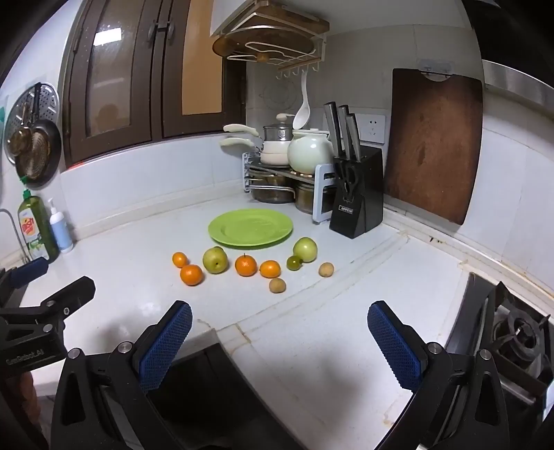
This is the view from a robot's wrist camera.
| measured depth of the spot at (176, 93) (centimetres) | 59 |
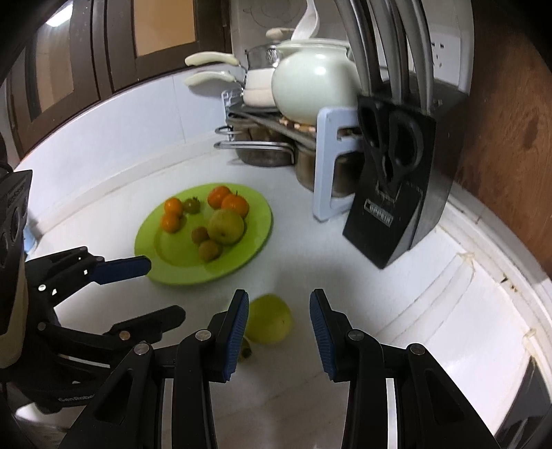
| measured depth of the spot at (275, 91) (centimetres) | 26 |
